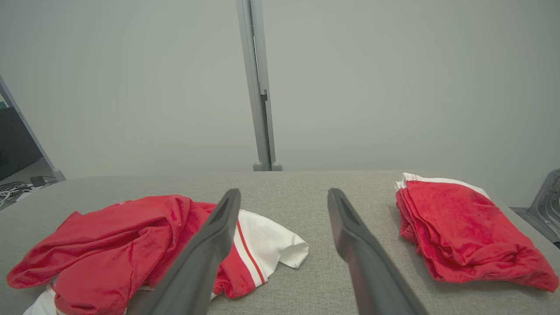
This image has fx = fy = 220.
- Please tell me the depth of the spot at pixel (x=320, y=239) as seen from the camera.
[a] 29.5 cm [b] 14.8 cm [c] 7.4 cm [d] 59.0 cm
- [a] 29.5 cm
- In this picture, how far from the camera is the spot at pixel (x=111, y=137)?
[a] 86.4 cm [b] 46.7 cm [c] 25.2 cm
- [a] 86.4 cm
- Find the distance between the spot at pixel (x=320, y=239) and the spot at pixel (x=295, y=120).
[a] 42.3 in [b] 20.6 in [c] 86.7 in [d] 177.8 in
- [b] 20.6 in
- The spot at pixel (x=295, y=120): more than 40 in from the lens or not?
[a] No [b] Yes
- [a] No
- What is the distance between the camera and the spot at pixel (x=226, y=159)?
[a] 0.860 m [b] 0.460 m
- [a] 0.860 m
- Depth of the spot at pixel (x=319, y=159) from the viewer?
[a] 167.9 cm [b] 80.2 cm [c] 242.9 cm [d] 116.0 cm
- [b] 80.2 cm
